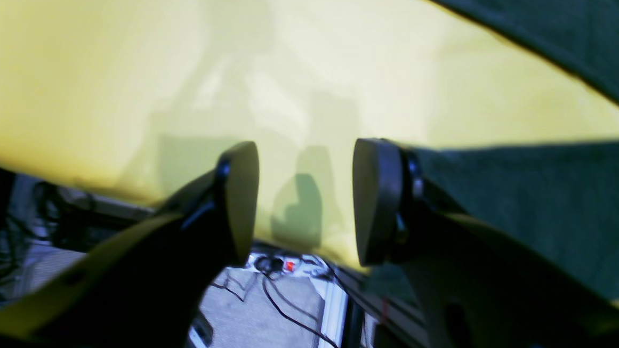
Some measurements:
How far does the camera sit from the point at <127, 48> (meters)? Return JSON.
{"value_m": 0.159}
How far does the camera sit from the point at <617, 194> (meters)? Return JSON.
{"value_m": 0.220}
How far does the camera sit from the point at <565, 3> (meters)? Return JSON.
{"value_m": 0.217}
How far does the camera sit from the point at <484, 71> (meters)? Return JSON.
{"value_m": 0.205}
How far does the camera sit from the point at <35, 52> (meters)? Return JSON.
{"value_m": 0.150}
